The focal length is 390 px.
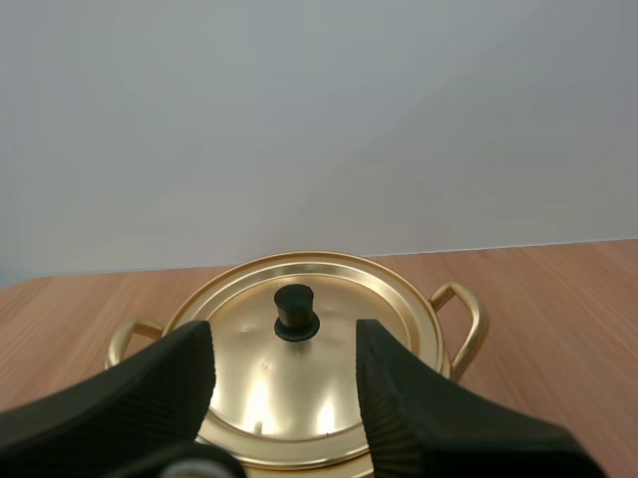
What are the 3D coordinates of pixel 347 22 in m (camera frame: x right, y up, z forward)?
(0.018, 0.185, 0.330)

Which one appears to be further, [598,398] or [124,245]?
[124,245]

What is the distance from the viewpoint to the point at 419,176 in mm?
402

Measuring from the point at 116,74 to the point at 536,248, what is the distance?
46.9 centimetres

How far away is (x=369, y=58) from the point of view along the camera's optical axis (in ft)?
1.131

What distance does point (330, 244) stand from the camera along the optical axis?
43.6cm

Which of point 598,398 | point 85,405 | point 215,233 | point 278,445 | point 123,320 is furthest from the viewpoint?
point 215,233

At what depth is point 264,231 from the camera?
0.425 metres

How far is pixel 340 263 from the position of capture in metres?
0.289

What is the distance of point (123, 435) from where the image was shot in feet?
0.238

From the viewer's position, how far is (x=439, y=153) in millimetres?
391

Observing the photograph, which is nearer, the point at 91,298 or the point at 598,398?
the point at 598,398

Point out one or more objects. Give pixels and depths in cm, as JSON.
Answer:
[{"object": "black knob", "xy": [296, 312], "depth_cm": 21.0}]

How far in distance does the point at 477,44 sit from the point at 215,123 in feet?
0.817

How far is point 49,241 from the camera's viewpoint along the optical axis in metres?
0.421

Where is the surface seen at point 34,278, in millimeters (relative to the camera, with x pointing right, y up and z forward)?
(-334, -46, 440)

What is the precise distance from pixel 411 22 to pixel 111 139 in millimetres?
297

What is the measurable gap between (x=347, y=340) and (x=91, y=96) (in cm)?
32.1
